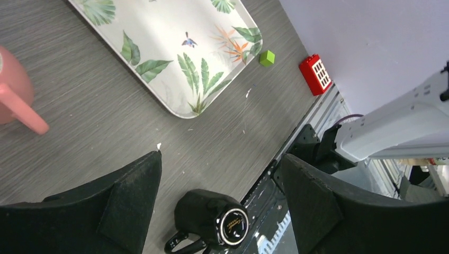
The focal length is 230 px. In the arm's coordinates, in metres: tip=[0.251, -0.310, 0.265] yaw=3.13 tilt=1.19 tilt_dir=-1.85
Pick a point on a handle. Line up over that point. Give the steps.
Handle: pixel (24, 113)
Spot straight below the gripper: (132, 171)
Offset right in the image: about -0.128 m
Offset up in the image: about 0.051 m
Image right, in the arm's axes = (cos(yaw), sin(yaw)) = (cos(3.13), sin(3.13)) = (-1.000, 0.012)
Image up, in the arm's axes = (-sin(yaw), cos(yaw)) = (-0.012, -1.000)
Move = offset right * image right + offset up * image up = -0.128 * (-1.000, 0.012) + 0.051 * (-0.012, -1.000) = (0.127, -0.053) m
New position = tip + move = (0.251, -0.310) + (0.127, -0.053) = (0.378, -0.363) m
Distance to move = sqrt(0.127^2 + (-0.053)^2) = 0.138 m
Already lined up (within 0.02 m)? 0.138 >= 0.02, so no
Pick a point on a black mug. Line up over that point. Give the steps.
Black mug: pixel (210, 215)
Spot straight below the gripper: (132, 171)
Offset right in the image: about 0.087 m
Offset up in the image: about -0.060 m
Image right, in the arm's axes = (cos(yaw), sin(yaw)) = (cos(3.13), sin(3.13)) = (-1.000, 0.012)
Image up, in the arm's axes = (-sin(yaw), cos(yaw)) = (-0.012, -1.000)
Move = offset right * image right + offset up * image up = 0.087 * (-1.000, 0.012) + (-0.060) * (-0.012, -1.000) = (-0.086, 0.061) m
New position = tip + move = (0.251, -0.310) + (-0.086, 0.061) = (0.165, -0.249) m
Distance to move = sqrt((-0.086)^2 + 0.061^2) = 0.105 m
Already lined up (within 0.02 m)? 0.105 >= 0.02, so no
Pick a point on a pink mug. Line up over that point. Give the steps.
Pink mug: pixel (16, 87)
Spot straight below the gripper: (132, 171)
Offset right in the image: about -0.137 m
Offset up in the image: about 0.074 m
Image right, in the arm's axes = (cos(yaw), sin(yaw)) = (cos(3.13), sin(3.13)) = (-1.000, 0.012)
Image up, in the arm's axes = (-sin(yaw), cos(yaw)) = (-0.012, -1.000)
Move = offset right * image right + offset up * image up = -0.137 * (-1.000, 0.012) + 0.074 * (-0.012, -1.000) = (0.136, -0.076) m
New position = tip + move = (0.251, -0.310) + (0.136, -0.076) = (0.387, -0.386) m
Distance to move = sqrt(0.136^2 + (-0.076)^2) = 0.156 m
Already lined up (within 0.02 m)? 0.156 >= 0.02, so no
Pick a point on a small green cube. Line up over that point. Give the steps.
Small green cube: pixel (267, 55)
Spot straight below the gripper: (132, 171)
Offset right in the image: about 0.264 m
Offset up in the image: about 0.268 m
Image right, in the arm's axes = (cos(yaw), sin(yaw)) = (cos(3.13), sin(3.13)) = (-1.000, 0.012)
Image up, in the arm's axes = (-sin(yaw), cos(yaw)) = (-0.012, -1.000)
Move = offset right * image right + offset up * image up = 0.264 * (-1.000, 0.012) + 0.268 * (-0.012, -1.000) = (-0.267, -0.265) m
New position = tip + move = (0.251, -0.310) + (-0.267, -0.265) = (-0.016, -0.575) m
Distance to move = sqrt((-0.267)^2 + (-0.265)^2) = 0.376 m
Already lined up (within 0.02 m)? 0.376 >= 0.02, so no
